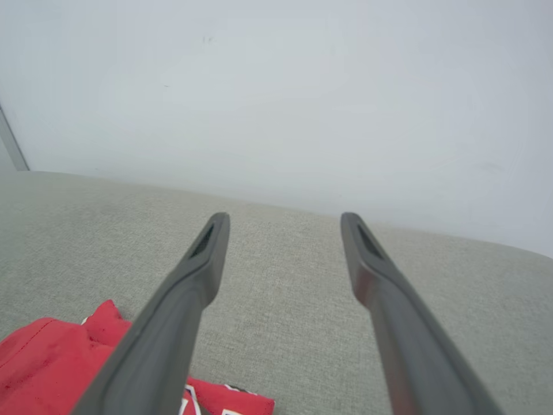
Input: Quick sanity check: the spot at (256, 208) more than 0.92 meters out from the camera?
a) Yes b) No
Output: b
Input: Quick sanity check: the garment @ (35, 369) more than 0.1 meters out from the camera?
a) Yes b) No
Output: a
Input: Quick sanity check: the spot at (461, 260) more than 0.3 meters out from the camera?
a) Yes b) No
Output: a
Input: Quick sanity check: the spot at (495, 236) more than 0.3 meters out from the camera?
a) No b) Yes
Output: b
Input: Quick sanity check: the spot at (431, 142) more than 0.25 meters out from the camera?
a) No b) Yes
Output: b
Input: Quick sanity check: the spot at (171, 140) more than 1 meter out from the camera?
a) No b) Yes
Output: a
